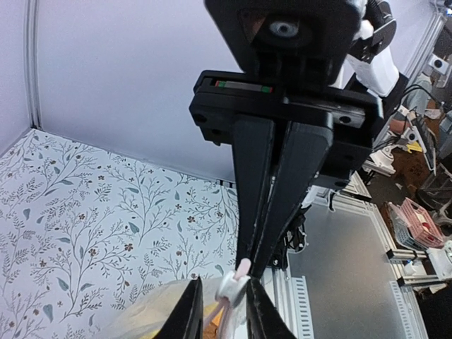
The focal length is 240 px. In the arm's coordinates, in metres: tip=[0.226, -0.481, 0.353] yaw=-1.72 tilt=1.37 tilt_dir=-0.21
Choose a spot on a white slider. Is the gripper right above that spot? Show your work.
White slider: at (232, 289)
Where the gripper would land: (224, 288)
Error right in the image ~ 0.002 m
Error up in the image ~ -0.002 m
Image right, in the arm's axes = (cos(yaw), sin(yaw)) = (cos(-1.72), sin(-1.72)) = (-0.149, -0.989)
Image up, in the arm's axes = (-sin(yaw), cos(yaw)) = (0.989, -0.149)
Move = error right * image right + error up * image up = 0.002 * (-0.149, -0.989) + (-0.002) * (0.989, -0.149) = (-0.002, -0.002) m
Goal = tip + move = (0.226, -0.481) + (-0.002, -0.002) = (0.224, -0.483) m
Length of the move = sqrt((-0.002)**2 + (-0.002)**2) = 0.003 m
Lined up (within 0.02 m)? 0.003 < 0.02, so yes
